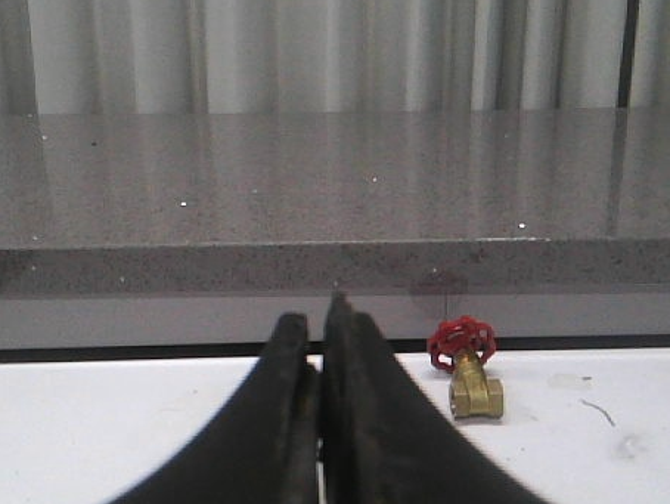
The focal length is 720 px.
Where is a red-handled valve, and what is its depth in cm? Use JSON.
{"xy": [464, 334], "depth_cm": 53.1}
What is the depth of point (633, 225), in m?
0.589
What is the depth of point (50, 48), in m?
1.102
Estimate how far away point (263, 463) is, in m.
0.076
